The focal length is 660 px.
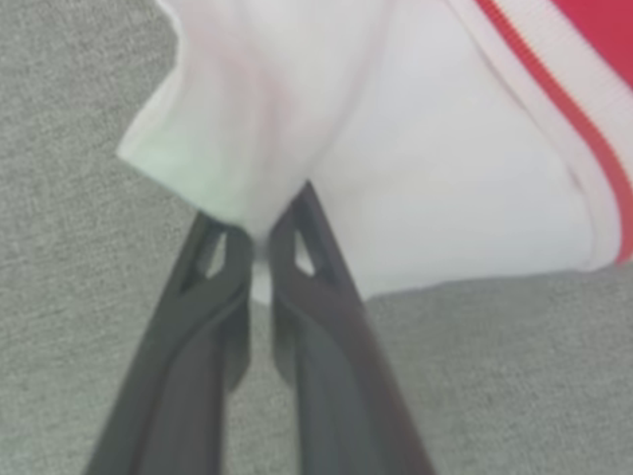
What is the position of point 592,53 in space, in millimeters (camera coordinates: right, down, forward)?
(57, -38, 135)

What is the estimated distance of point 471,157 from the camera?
13.0 cm

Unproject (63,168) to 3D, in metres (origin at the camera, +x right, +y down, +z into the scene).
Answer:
(-0.072, -0.020, 0.184)

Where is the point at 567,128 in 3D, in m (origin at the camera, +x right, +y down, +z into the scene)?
(0.050, -0.022, 0.132)

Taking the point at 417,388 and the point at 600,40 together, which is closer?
the point at 600,40

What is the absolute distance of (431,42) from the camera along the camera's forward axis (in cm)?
12.8

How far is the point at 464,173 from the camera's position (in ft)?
0.425

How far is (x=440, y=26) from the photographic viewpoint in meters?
0.129

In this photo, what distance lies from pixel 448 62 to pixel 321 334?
0.074m

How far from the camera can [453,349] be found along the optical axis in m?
0.185

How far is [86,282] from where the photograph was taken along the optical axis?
187 millimetres

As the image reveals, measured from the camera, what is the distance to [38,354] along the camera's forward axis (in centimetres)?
19.0

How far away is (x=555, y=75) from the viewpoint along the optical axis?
13.2 centimetres

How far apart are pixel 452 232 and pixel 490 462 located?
88 millimetres

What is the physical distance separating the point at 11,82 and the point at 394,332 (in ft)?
0.426

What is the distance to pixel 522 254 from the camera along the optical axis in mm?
135

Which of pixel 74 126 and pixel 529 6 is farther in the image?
pixel 74 126

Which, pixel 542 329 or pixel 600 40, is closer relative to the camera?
pixel 600 40

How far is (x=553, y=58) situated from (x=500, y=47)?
0.037ft

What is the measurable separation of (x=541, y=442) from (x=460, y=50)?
11.4 cm

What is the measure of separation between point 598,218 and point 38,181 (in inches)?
5.73
